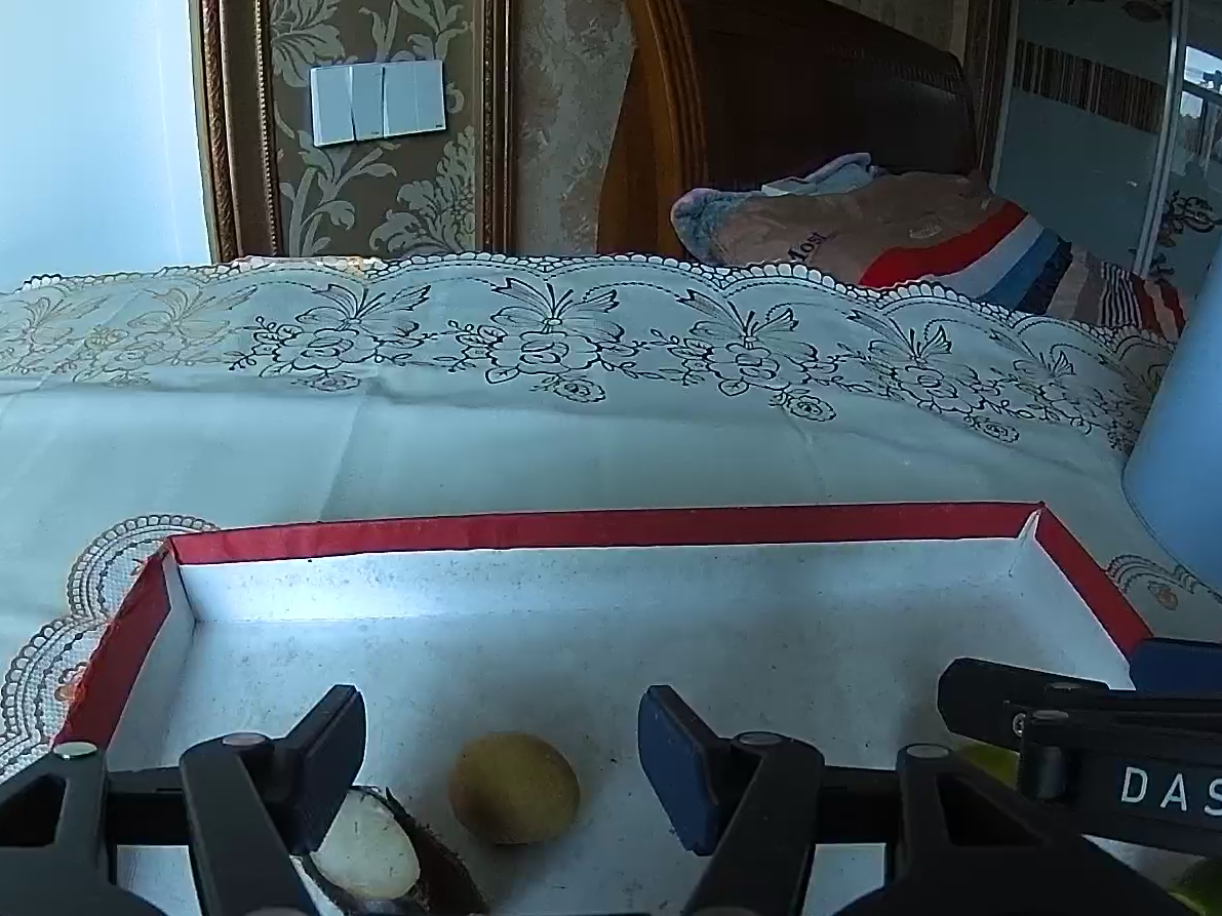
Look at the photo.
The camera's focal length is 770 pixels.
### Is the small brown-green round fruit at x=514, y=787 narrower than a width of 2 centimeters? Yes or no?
No

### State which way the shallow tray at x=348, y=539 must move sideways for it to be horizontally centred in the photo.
right

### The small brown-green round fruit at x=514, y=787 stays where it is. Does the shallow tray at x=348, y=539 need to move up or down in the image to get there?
down

